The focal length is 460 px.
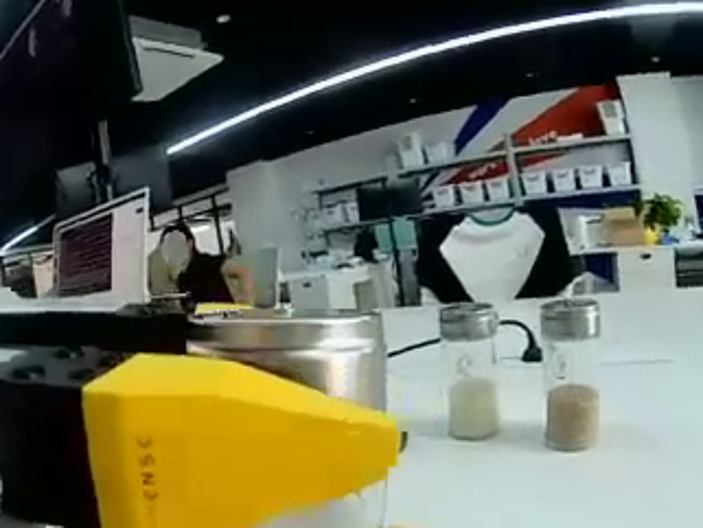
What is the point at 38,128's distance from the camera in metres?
0.777

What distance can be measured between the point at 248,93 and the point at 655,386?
4.588m

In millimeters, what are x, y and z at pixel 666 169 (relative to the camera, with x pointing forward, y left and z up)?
(3951, -3330, 1087)

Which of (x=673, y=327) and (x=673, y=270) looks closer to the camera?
(x=673, y=327)

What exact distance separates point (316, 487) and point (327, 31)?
404.1 cm

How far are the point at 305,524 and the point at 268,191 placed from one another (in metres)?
6.339

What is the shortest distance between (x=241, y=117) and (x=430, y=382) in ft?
14.686

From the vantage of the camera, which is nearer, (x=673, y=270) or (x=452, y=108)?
(x=673, y=270)

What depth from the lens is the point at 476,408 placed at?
1.316ft

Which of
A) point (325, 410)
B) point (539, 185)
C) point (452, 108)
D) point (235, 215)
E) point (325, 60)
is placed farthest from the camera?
point (235, 215)

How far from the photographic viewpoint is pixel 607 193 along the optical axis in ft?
14.115

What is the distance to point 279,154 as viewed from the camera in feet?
20.428

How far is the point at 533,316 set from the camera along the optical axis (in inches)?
37.39

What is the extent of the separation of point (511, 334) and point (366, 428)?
799 millimetres

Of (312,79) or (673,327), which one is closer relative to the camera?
(673,327)

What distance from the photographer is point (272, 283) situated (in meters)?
2.444

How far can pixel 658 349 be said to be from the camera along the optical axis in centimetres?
55.6

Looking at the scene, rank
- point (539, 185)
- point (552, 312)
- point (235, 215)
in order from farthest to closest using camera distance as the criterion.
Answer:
1. point (235, 215)
2. point (539, 185)
3. point (552, 312)

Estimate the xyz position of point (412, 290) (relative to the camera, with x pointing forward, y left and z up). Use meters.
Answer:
(4.477, -0.600, -0.248)

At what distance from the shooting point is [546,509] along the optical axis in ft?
0.871

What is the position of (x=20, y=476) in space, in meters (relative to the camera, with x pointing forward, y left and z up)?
(0.051, 0.050, -0.031)

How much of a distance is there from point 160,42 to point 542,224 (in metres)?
2.666

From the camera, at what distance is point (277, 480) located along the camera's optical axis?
0.061 metres
